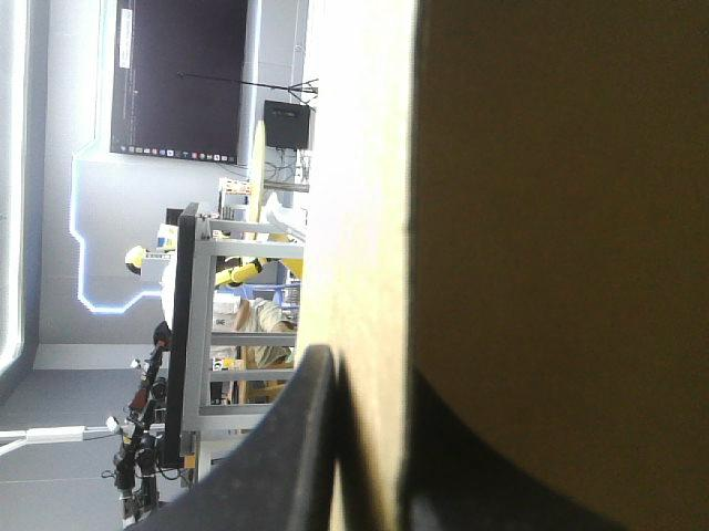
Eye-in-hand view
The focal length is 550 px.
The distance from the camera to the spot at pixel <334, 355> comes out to 0.11 meters.
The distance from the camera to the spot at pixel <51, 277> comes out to 4.90 meters.
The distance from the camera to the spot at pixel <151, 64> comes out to 4.86 meters.
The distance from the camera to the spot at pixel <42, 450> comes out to 3.65 meters.
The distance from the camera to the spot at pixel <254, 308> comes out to 4.55 meters.
